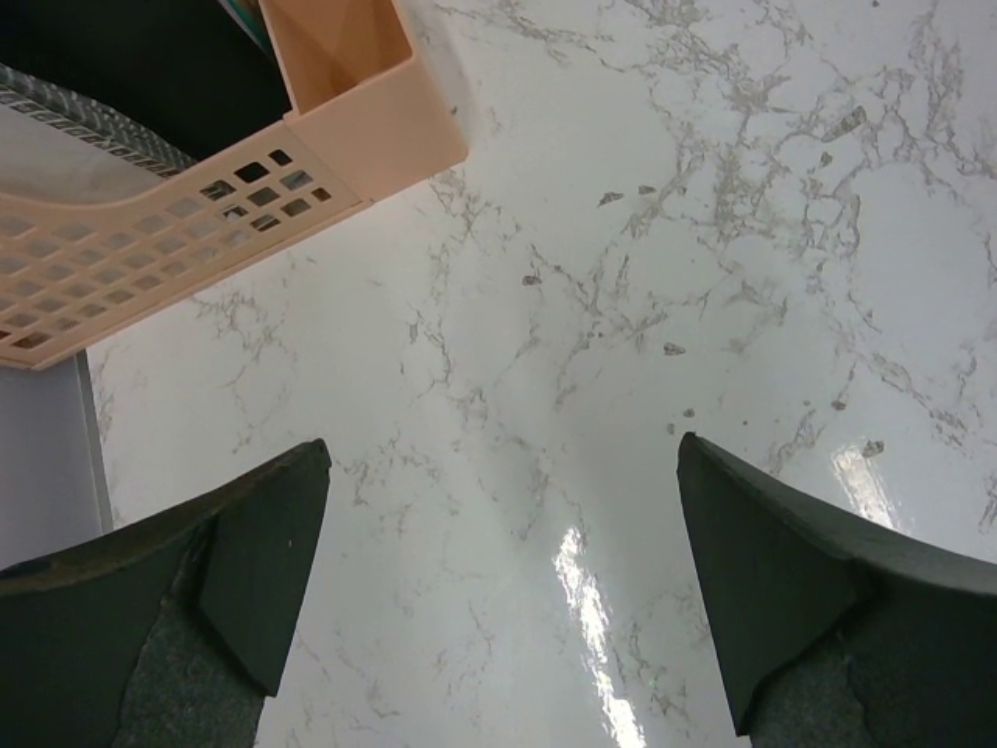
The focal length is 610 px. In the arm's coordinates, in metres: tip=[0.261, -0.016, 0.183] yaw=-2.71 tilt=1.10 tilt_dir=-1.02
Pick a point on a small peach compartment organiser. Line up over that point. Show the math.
Small peach compartment organiser: pixel (368, 128)
Going straight down, the gripper lands at: (585, 481)
Offset right in the image ≈ -0.094 m
Offset up in the image ≈ 0.172 m
Image right, in the arm's axes = (cos(yaw), sin(yaw)) = (cos(-2.71), sin(-2.71)) = (-0.908, -0.418)
Image up, in the arm's axes = (-sin(yaw), cos(yaw)) = (0.418, -0.908)
Move = offset right × image right + offset up × image up = -0.094 × (-0.908, -0.418) + 0.172 × (0.418, -0.908) = (0.157, -0.117) m
Target = tip + move = (0.261, -0.016) + (0.157, -0.117) = (0.418, -0.133) m
Distance to move = √(0.157² + (-0.117)²) = 0.196 m
Lined up to begin with (within 0.02 m)? 0.196 ≥ 0.02, so no
